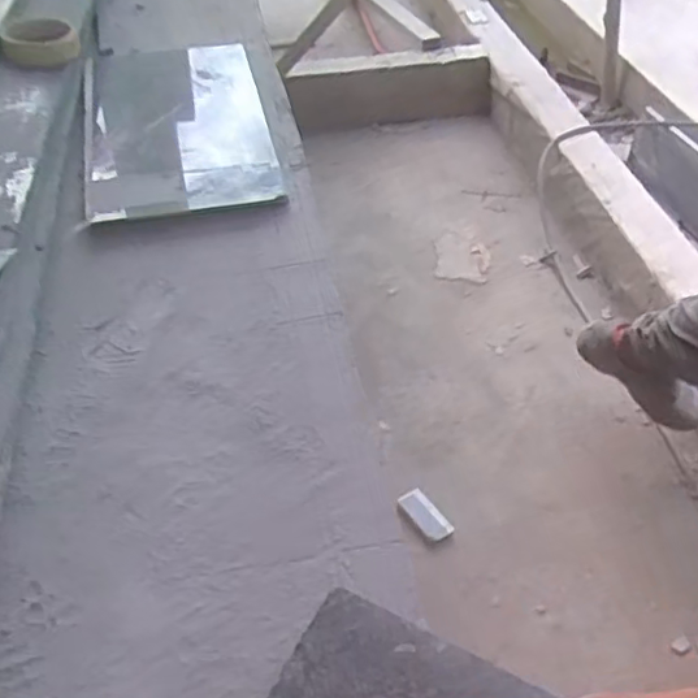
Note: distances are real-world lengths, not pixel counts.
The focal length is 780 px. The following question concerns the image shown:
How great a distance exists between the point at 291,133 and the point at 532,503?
0.880 m

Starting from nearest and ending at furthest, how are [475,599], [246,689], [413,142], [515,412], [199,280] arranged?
1. [246,689]
2. [199,280]
3. [475,599]
4. [515,412]
5. [413,142]

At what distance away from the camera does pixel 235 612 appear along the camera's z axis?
0.500 m

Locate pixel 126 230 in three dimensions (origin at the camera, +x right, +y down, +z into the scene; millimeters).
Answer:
(-226, -120, 798)

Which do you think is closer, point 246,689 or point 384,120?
point 246,689

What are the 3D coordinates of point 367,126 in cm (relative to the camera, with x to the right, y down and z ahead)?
(5.8, -71.0, 250.0)

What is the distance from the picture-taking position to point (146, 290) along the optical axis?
741mm

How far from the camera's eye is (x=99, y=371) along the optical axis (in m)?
0.665

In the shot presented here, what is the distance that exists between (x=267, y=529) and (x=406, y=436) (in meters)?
1.109

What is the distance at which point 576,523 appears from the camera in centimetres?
145.7

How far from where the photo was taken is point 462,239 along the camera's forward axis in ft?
7.061

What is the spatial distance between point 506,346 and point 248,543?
1.355m

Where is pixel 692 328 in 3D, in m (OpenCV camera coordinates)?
(0.531, -0.032, 1.209)

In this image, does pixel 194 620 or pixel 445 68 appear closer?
pixel 194 620

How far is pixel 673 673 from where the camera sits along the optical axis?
1.241 m

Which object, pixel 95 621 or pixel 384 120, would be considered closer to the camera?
pixel 95 621

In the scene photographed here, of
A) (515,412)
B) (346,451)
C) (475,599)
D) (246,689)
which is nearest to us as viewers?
(246,689)

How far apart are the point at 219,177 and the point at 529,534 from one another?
92.6 centimetres

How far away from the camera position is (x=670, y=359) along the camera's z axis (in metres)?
1.254

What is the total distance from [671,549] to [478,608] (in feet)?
1.207

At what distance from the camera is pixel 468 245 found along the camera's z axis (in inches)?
83.84

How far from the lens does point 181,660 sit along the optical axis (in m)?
0.480

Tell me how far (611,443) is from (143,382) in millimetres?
1170
